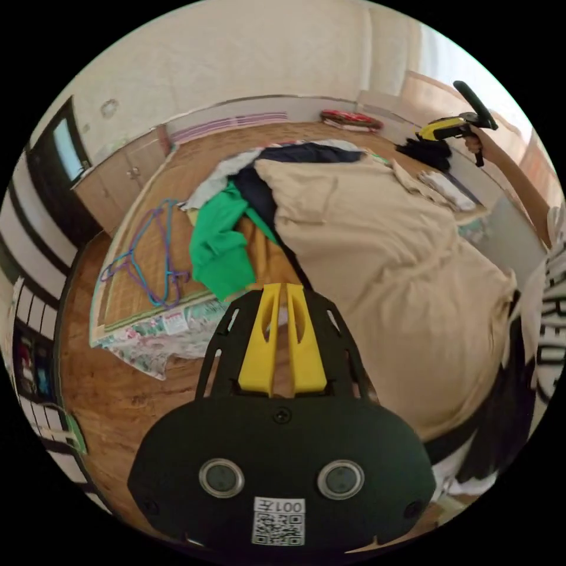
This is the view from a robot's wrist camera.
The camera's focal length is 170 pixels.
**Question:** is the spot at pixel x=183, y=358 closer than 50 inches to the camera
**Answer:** Yes

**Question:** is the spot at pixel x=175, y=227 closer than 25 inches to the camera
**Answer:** Yes

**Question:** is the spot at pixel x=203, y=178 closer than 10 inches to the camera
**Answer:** No

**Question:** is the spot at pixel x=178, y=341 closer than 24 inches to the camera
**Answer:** Yes

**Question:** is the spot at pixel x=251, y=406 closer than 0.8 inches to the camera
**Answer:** No

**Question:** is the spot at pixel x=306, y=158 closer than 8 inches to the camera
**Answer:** No

